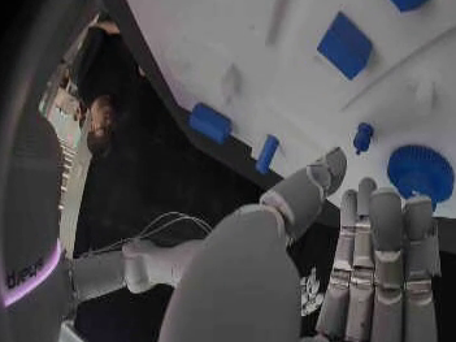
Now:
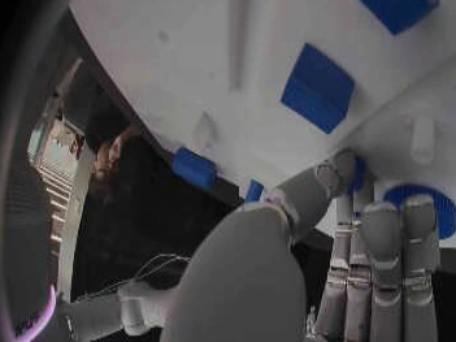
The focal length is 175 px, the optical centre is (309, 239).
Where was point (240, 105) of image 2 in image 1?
[271, 60]
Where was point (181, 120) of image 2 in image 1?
[210, 69]
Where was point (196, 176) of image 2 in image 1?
[213, 130]
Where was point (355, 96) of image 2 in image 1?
[372, 55]
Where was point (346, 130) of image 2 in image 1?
[361, 86]
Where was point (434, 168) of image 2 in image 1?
[434, 129]
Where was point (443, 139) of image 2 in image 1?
[441, 102]
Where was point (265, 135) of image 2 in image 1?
[289, 90]
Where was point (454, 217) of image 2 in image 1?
[451, 180]
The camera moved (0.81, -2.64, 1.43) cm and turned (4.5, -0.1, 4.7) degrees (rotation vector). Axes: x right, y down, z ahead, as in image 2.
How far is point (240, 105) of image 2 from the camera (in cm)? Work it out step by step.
Same point in image 1: (271, 60)
Lens distortion: too large to triangulate
Depth ≈ 9.9 cm
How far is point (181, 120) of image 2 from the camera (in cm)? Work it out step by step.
Same point in image 1: (210, 69)
Lens distortion: too large to triangulate
Depth ≈ 11.2 cm
